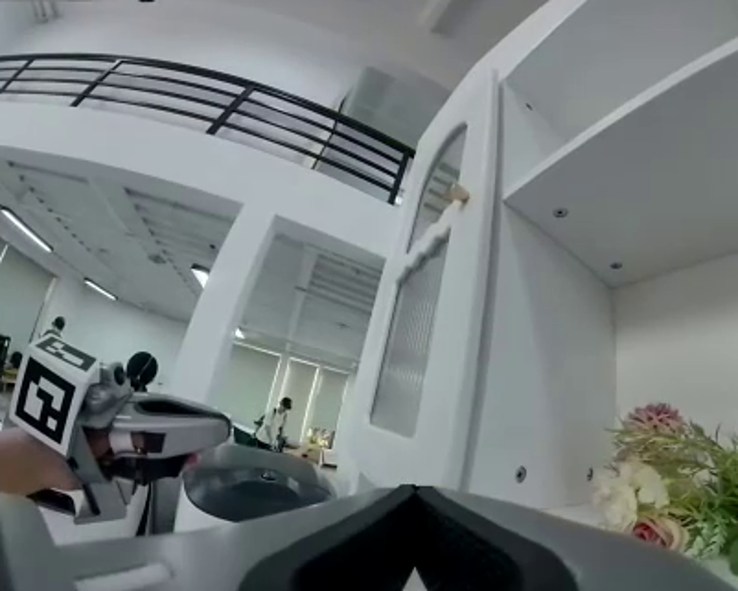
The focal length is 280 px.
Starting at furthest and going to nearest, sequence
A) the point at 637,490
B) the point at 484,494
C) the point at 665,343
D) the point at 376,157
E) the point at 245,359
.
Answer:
the point at 245,359, the point at 376,157, the point at 665,343, the point at 484,494, the point at 637,490

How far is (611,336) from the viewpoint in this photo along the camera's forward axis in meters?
0.290

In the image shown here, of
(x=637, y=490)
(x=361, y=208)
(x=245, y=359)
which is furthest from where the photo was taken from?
(x=245, y=359)

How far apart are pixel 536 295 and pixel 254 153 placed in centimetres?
204.7

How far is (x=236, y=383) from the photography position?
15.593 ft

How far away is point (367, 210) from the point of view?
1.936 m

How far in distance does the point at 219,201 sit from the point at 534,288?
195.9 cm

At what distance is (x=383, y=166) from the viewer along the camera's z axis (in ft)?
7.732

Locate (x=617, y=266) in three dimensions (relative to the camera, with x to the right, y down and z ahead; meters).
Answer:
(0.313, -0.054, 0.279)

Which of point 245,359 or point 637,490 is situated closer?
point 637,490

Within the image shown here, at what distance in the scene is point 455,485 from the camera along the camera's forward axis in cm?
16.4

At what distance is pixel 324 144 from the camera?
225.9 cm

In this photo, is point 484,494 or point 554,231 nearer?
point 484,494

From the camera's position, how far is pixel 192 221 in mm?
2438

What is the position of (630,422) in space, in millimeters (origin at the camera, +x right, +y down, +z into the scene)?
(208, 93, 148)

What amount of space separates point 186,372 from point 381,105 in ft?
9.534

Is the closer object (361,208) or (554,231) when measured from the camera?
(554,231)

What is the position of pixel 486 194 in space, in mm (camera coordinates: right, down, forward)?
(119, -111, 277)

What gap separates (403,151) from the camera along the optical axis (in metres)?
2.426

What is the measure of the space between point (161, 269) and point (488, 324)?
4285 mm

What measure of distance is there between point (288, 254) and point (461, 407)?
7.953ft

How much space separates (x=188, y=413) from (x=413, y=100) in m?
3.372

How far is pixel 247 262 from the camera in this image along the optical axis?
62.79 inches
